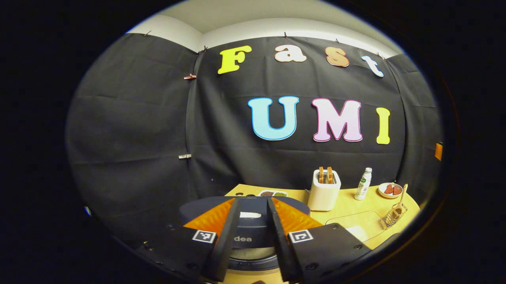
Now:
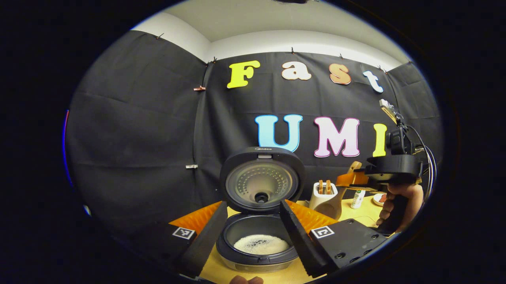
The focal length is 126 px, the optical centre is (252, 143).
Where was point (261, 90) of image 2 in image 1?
[254, 73]
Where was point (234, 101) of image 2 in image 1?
[225, 86]
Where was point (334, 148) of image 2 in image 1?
[334, 131]
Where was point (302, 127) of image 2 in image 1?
[299, 109]
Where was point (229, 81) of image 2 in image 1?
[219, 67]
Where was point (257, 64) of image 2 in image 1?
[249, 49]
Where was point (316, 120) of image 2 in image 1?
[314, 101]
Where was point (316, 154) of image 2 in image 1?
[315, 138]
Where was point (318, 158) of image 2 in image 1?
[318, 142]
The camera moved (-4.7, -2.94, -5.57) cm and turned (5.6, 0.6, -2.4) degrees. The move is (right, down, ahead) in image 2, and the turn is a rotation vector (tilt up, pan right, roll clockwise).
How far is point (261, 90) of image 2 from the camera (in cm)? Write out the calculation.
In image 1: (254, 73)
Lens distortion: too large to triangulate
Depth by eye ~ 89.0 cm
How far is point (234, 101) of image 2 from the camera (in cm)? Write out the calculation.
In image 1: (225, 86)
Lens distortion: too large to triangulate
Depth by eye ~ 94.3 cm
